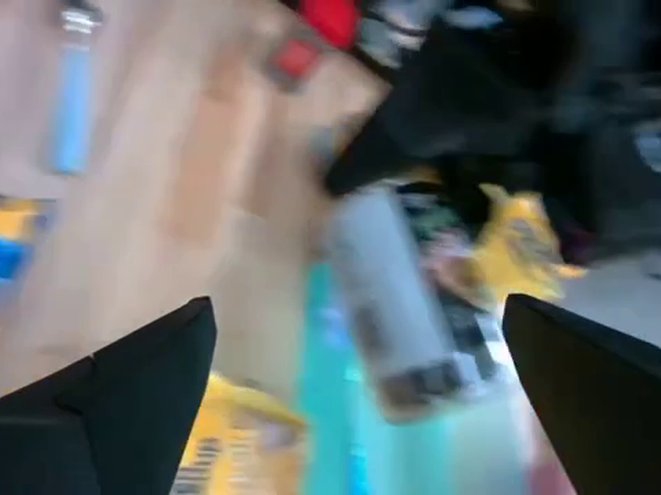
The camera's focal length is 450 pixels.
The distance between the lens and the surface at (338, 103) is 498 millimeters.
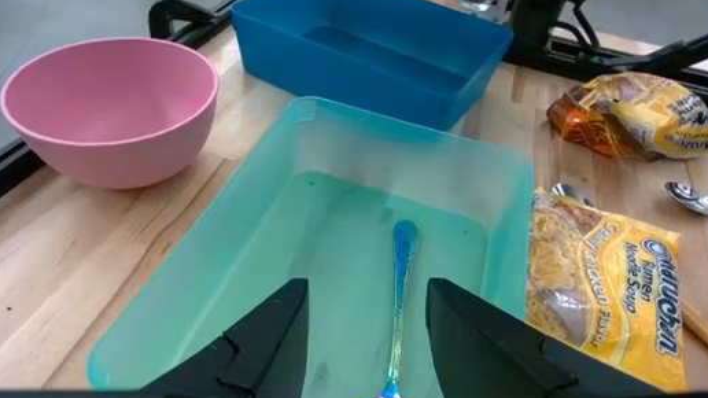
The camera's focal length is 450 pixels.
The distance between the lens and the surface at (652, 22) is 2429 millimeters.
